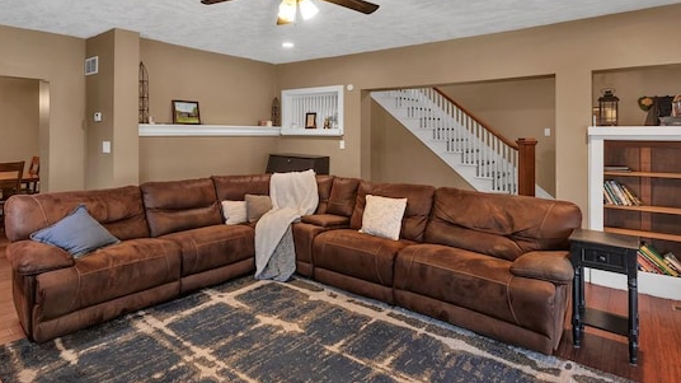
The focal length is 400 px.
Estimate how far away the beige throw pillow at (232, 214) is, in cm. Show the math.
Opposite edges: (222, 212), (246, 212)
Actual size ≈ 26.8 cm
Size in pixels = 246 - 222 = 24 px
Distance = focal length * actual size / size in pixels = 400 * 26.8 / 24 = 446.7 cm
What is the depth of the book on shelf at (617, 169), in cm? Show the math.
Opposite edges: (604, 168), (630, 169)
Actual size ≈ 25.5 cm
Size in pixels = sqrt((630 - 604)^2 + (169 - 168)^2) = 26 px
Distance = focal length * actual size / size in pixels = 400 * 25.5 / 26 = 392.3 cm
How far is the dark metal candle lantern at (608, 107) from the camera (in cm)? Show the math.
Opposite edges: (608, 89), (608, 125)
Actual size ≈ 36.8 cm
Size in pixels = 125 - 89 = 36 px
Distance = focal length * actual size / size in pixels = 400 * 36.8 / 36 = 408.9 cm
